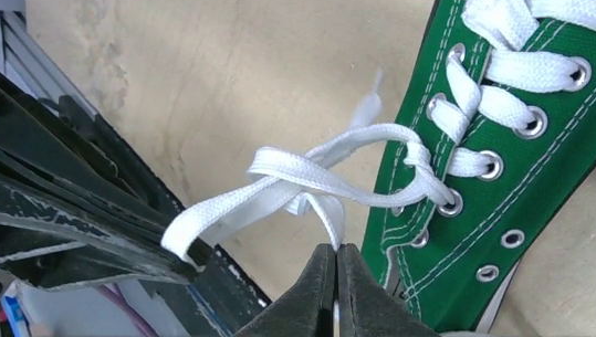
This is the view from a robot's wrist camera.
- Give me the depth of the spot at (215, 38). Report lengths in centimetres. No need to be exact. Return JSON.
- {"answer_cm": 33}
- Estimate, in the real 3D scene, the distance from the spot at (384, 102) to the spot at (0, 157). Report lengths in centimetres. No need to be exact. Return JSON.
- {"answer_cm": 16}
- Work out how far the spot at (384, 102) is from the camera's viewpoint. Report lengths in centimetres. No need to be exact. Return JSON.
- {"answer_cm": 24}
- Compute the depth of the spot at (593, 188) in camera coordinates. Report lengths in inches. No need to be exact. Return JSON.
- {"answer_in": 7}
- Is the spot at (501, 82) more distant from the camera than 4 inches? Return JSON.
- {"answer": true}
